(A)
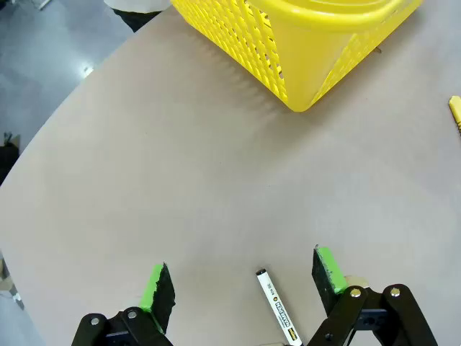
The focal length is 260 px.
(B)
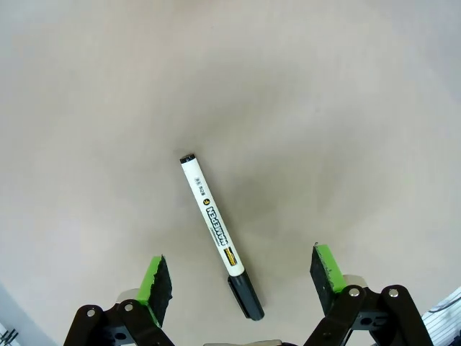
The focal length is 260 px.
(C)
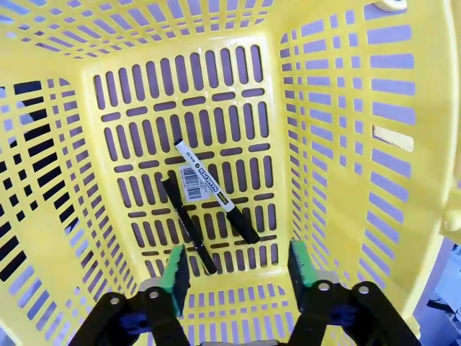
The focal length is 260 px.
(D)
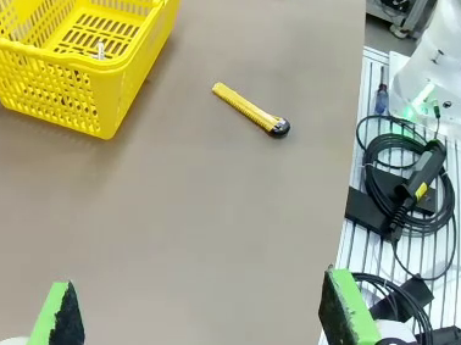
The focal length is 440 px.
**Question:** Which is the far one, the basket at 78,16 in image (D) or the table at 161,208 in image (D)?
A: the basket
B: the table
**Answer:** A: the basket

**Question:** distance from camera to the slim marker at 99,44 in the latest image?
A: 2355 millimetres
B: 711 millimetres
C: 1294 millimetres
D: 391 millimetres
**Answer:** B: 711 millimetres

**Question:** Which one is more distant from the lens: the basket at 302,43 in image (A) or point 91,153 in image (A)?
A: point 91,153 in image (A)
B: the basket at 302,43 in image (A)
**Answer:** A: point 91,153 in image (A)

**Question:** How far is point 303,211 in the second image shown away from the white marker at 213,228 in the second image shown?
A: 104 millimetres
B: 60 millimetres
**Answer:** B: 60 millimetres

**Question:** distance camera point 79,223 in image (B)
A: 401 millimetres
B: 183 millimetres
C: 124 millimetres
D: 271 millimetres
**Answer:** B: 183 millimetres

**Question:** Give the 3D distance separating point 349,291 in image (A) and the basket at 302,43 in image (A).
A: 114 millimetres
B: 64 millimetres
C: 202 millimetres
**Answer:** A: 114 millimetres

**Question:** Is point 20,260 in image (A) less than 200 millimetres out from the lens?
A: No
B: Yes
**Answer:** A: No

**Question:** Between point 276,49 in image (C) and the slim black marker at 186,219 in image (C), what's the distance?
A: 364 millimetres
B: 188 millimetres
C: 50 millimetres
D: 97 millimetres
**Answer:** B: 188 millimetres

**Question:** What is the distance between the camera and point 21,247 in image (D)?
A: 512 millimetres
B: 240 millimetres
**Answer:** A: 512 millimetres

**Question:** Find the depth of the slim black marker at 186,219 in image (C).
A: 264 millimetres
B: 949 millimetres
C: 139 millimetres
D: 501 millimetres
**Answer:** A: 264 millimetres

